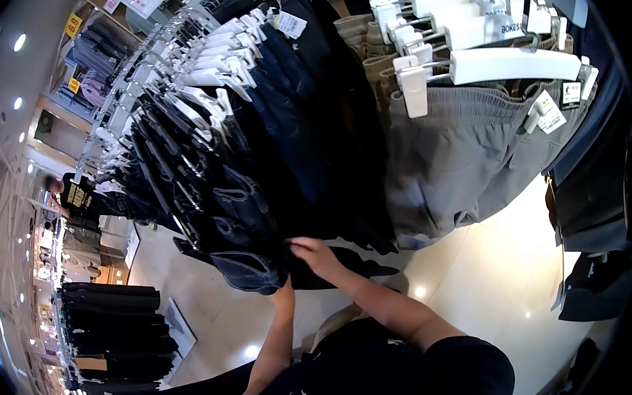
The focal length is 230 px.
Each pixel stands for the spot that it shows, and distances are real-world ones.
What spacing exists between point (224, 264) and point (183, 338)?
7.166 feet

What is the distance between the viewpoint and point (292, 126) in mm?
331

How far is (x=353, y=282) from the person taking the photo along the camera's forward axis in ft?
1.240

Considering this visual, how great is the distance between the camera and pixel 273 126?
0.315m

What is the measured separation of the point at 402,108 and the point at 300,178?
26.6 cm

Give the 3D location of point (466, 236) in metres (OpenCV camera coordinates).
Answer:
(0.874, 0.232, 1.073)

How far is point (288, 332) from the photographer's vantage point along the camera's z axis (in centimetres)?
44.4

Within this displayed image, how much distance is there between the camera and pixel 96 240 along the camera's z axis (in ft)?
5.174

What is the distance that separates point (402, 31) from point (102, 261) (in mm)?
3457

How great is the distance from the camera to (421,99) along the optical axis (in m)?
0.173

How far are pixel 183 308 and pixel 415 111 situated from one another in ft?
7.509

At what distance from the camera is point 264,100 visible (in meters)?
0.287

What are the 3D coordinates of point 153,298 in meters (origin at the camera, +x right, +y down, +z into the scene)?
(-1.469, 0.963, 1.510)

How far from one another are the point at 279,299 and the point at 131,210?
18.31 inches

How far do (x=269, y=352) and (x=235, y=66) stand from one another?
21.28 inches

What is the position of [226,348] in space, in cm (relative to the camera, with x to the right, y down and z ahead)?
(-76.1, 135.1, 153.9)

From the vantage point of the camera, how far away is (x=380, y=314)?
0.368 meters

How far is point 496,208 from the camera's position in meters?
0.404
